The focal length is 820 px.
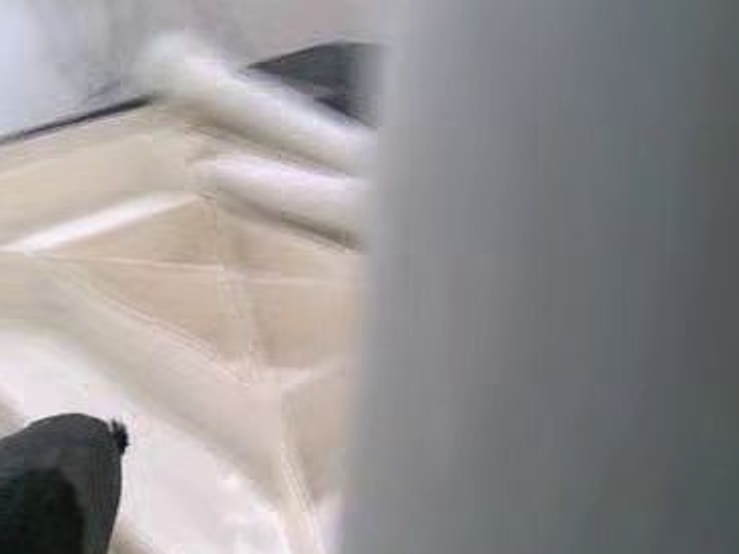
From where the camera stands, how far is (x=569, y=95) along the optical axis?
0.072 m

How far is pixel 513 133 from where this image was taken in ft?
0.249

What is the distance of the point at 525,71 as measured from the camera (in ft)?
0.246

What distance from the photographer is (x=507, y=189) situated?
7.6cm

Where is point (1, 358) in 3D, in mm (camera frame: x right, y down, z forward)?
(-137, 30, 288)

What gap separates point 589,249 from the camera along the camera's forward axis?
0.237 feet

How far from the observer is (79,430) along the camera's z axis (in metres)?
0.089

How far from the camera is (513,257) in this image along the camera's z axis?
0.251 feet

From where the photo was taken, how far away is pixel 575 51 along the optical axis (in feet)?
0.236

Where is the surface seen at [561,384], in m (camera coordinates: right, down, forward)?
(0.017, 0.010, 0.075)

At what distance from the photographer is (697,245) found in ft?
0.311
